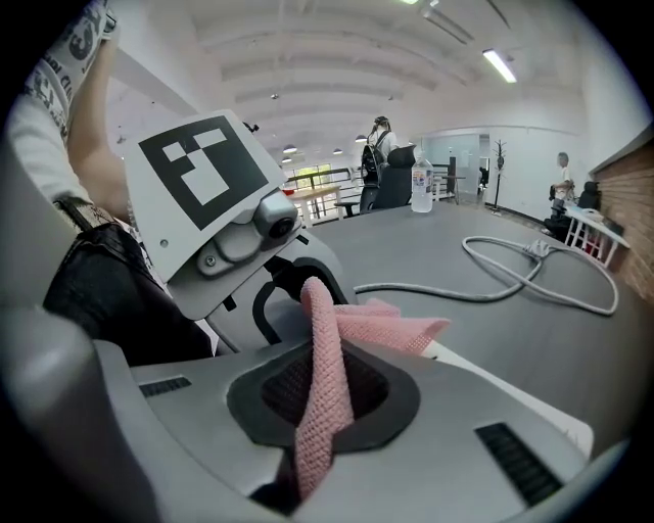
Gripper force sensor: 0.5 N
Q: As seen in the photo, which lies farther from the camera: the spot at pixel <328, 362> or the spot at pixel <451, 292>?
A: The spot at pixel <451, 292>
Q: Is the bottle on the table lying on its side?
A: No, the bottle is standing upright.
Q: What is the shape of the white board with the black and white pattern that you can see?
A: The board is square.
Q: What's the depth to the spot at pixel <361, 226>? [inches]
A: 17.3 in
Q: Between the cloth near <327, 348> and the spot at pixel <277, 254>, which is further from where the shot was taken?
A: The spot at pixel <277, 254>
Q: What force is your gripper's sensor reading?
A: My gripper's force sensor reads 0.5 N.
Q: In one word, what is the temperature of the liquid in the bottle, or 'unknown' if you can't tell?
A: Unknown
